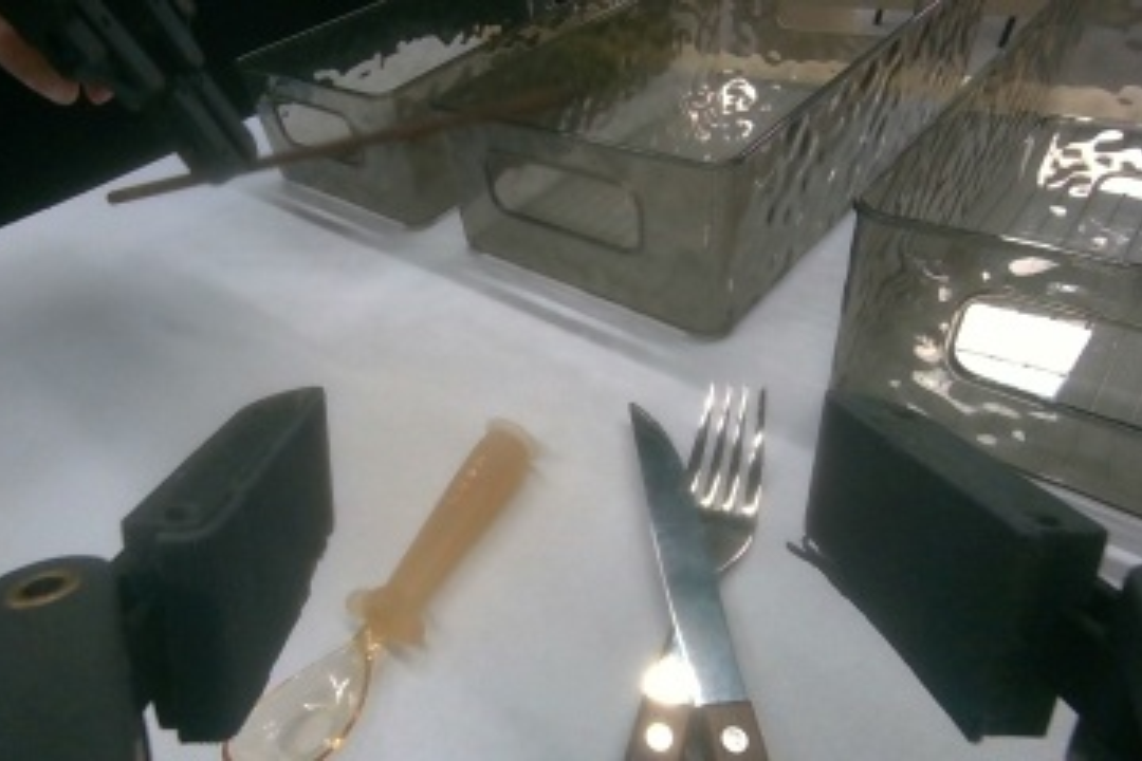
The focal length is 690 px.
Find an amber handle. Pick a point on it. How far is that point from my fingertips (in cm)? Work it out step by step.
Where the fingertips would meet: pixel (561, 421), depth ~ 11.2 cm
Amber handle: pixel (490, 474), depth ~ 23.2 cm
Ahead = object depth - fingertip depth = 23.2 - 11.2 = 12.0 cm
Right of the fingertips ~ -1.4 cm
Down from the fingertips ~ 2.5 cm
Distance = sqrt(ahead**2 + right**2 + down**2) = sqrt(12.0**2 + (-1.4)**2 + 2.5**2) = 12.3 cm
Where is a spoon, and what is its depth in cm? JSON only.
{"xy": [302, 718], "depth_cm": 19.1}
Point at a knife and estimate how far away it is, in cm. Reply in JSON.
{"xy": [712, 718], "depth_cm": 16.4}
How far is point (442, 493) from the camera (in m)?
0.244
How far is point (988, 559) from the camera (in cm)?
7.1
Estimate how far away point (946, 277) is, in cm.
18.7
